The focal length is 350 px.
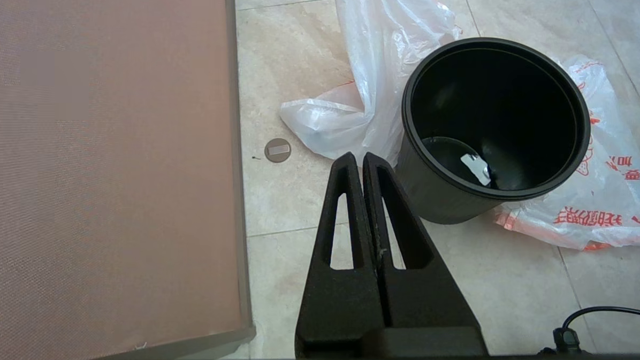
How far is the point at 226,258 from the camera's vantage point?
0.55m

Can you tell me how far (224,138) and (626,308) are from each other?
79.4 centimetres

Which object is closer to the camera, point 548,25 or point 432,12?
point 432,12

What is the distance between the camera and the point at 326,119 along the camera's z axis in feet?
2.35

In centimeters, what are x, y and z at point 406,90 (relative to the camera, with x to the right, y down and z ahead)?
(12.0, -12.5, 48.1)

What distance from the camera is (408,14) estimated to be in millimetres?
523

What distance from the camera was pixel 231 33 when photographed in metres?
0.87

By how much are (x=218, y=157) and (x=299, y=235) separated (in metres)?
0.23

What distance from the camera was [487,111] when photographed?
0.65 meters

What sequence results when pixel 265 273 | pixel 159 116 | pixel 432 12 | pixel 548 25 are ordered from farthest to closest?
pixel 548 25
pixel 265 273
pixel 432 12
pixel 159 116

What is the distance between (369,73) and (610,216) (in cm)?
52.6

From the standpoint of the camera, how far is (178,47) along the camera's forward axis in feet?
1.64

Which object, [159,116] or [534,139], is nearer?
[159,116]

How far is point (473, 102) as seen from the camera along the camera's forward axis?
64.1cm

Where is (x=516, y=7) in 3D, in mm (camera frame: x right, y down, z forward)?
(526, -465, 915)

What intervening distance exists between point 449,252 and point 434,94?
0.30m

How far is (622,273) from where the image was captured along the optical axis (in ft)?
2.08

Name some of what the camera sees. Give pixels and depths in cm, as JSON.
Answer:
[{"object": "new bag", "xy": [612, 197], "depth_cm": 64.0}, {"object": "dark round bin", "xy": [441, 197], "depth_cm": 50.0}]
